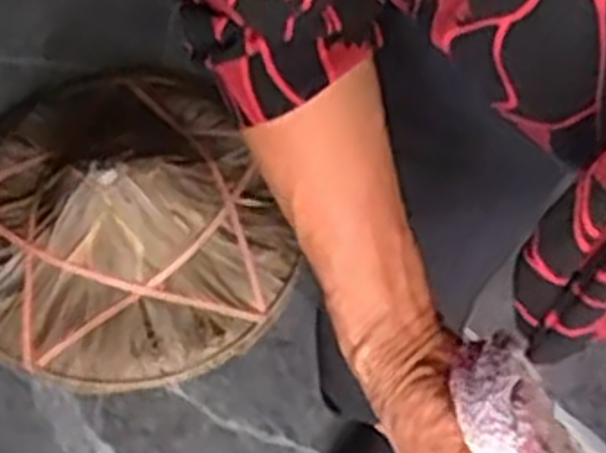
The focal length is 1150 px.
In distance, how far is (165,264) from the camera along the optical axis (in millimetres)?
1278

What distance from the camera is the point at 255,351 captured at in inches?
50.86

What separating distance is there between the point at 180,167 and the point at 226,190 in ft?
0.22

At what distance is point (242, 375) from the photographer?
4.208 ft

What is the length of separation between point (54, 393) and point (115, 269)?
15.1 cm

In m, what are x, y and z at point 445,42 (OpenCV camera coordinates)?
(0.049, -0.063, 0.395)

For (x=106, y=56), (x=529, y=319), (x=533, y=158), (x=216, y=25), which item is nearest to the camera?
(x=529, y=319)

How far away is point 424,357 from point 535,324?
0.530 feet

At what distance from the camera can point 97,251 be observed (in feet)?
4.11

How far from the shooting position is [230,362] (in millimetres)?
1291

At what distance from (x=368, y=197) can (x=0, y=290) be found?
86.4 cm

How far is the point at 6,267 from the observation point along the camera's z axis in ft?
4.31

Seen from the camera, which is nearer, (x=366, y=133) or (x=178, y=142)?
(x=366, y=133)

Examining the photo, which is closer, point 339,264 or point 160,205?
point 339,264

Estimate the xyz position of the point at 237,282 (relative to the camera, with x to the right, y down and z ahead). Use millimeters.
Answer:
(-74, 63, 1308)

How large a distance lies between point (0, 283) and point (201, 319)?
0.23 m

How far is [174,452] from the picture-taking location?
1.24 m

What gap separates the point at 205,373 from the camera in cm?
128.6

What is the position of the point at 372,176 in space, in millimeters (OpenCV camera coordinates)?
(32, -23, 531)

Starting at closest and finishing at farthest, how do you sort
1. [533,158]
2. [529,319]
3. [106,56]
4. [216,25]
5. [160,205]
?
[529,319], [216,25], [533,158], [160,205], [106,56]

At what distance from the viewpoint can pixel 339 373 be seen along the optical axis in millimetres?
1264

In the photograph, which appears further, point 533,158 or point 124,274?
point 124,274

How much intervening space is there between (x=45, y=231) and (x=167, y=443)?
0.882 feet
